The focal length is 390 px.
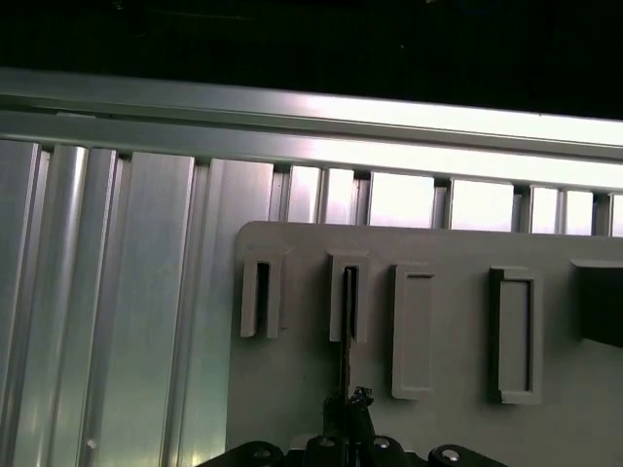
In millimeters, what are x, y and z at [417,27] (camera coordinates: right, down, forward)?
(280, -552, 1000)

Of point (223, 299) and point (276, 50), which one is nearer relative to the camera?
point (223, 299)

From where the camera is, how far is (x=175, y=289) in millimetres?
185

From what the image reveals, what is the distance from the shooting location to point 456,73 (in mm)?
987

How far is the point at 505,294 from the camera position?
173 mm

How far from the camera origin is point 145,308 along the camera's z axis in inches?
7.26

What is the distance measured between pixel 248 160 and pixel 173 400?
12.1 centimetres

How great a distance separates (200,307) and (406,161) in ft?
0.401

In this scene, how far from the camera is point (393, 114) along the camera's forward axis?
0.617ft

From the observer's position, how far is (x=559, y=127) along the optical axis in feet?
0.622

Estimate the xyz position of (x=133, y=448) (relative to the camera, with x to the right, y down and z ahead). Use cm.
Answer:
(-8.4, 10.0, 18.3)

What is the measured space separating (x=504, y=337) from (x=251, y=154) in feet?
0.474

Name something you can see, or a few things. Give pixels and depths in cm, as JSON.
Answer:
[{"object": "slotted block", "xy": [347, 302], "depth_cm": 15.2}]

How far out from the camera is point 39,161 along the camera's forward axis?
18.7cm

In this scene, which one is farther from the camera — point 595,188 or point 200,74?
point 200,74

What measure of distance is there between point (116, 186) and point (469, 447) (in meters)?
0.209

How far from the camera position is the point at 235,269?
0.183 m
